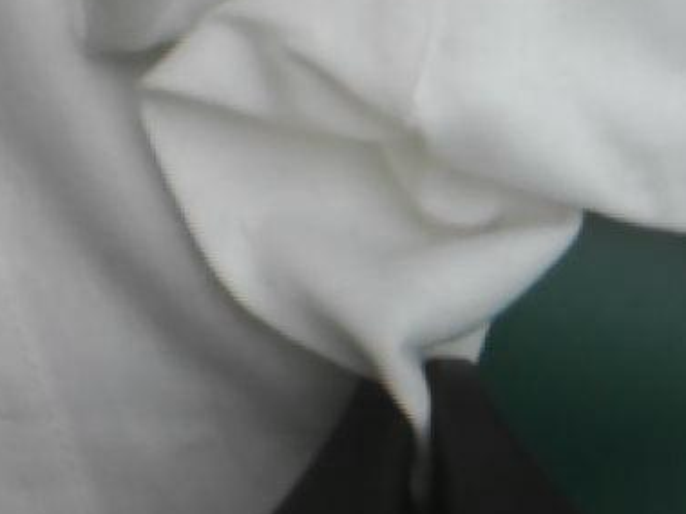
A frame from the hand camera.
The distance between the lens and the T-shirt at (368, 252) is 116 mm.
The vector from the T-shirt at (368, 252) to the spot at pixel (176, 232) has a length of 25 mm.
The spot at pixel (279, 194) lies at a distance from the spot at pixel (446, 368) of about 31 mm.
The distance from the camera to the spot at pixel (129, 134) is 116 mm.
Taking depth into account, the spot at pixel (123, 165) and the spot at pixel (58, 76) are 14 mm apart.
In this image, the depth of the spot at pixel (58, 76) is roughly 115 mm.
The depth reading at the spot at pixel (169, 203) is 117 mm.
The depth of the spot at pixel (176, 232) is 118 mm.
